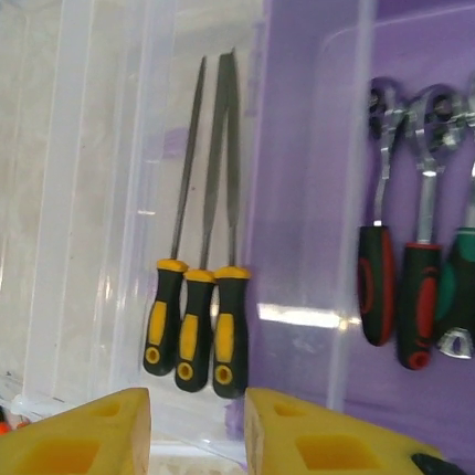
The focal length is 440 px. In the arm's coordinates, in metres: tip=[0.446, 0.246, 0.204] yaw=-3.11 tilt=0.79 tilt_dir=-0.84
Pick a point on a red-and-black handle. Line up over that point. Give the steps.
Red-and-black handle: pixel (413, 323)
Where the gripper would land: (367, 340)
Gap right in the image ≈ 0.025 m
Gap up in the image ≈ 0.010 m
Image right, in the arm's axes = (cos(yaw), sin(yaw)) = (cos(-3.11), sin(-3.11)) = (-1.000, -0.032)
Image up, in the arm's axes = (-sin(yaw), cos(yaw)) = (0.032, -1.000)
Move = gap right · image right + gap up · image up = 0.025 · (-1.000, -0.032) + 0.010 · (0.032, -1.000) = (-0.025, -0.011) m
Target = tip + move = (0.446, 0.246) + (-0.025, -0.011) = (0.421, 0.235) m
Length of the move = √((-0.025)² + (-0.011)²) = 0.027 m
Lined up before moving (within 0.02 m)? 0.027 ≥ 0.02, so no
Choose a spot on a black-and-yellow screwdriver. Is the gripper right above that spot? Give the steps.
Black-and-yellow screwdriver: pixel (164, 320)
Where the gripper would land: (367, 340)
Gap right in the image ≈ -0.083 m
Gap up in the image ≈ 0.013 m
Image right, in the arm's axes = (cos(yaw), sin(yaw)) = (cos(-3.11), sin(-3.11)) = (-1.000, -0.032)
Image up, in the arm's axes = (-sin(yaw), cos(yaw)) = (0.032, -1.000)
Move = gap right · image right + gap up · image up = -0.083 · (-1.000, -0.032) + 0.013 · (0.032, -1.000) = (0.083, -0.010) m
Target = tip + move = (0.446, 0.246) + (0.083, -0.010) = (0.529, 0.236) m
Length of the move = √(0.083² + (-0.010)²) = 0.084 m
Lined up (within 0.02 m)? 0.084 ≥ 0.02, so no
